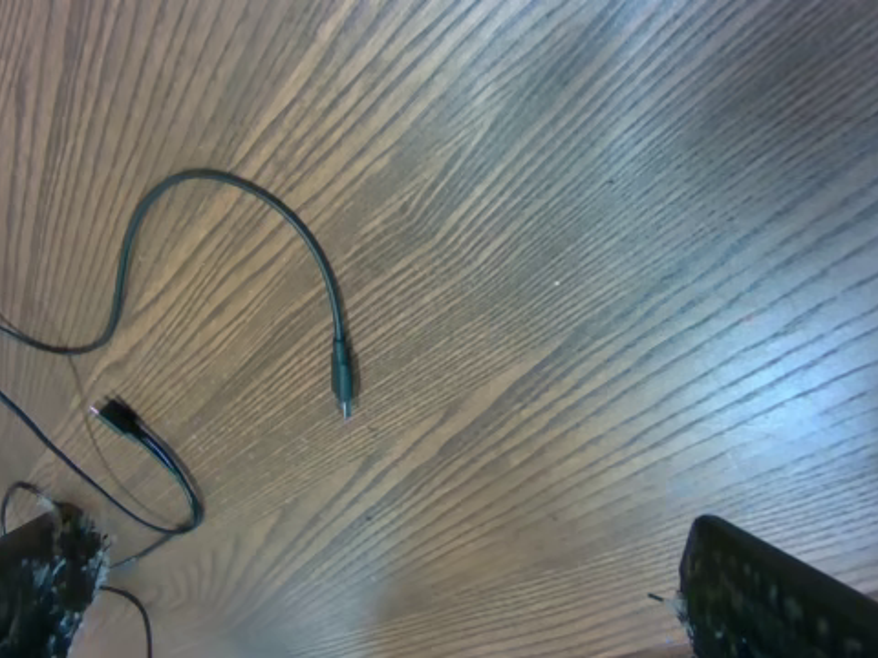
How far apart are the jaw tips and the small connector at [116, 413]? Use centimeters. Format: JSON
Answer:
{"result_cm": 41.0}
